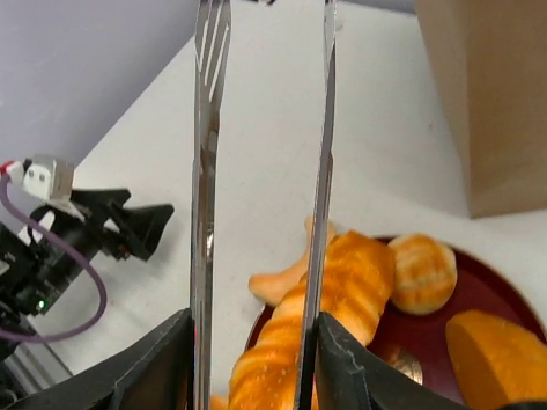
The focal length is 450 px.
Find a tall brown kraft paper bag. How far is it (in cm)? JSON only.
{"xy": [536, 64], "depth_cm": 31.4}
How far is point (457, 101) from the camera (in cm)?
40.8
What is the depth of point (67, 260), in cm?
51.3
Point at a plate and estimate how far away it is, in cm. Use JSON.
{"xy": [482, 290], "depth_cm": 46.0}
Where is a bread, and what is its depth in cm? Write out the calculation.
Location: (426, 280)
Endpoints: (422, 234), (425, 313)
Size in pixels = √((425 − 422)² + (313 − 234)²) = 79 px
True size ≈ 7.9 cm
Distance = focal length × true size / size in pixels = 450 × 7.9 / 79 = 45.0 cm
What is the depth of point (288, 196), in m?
0.606
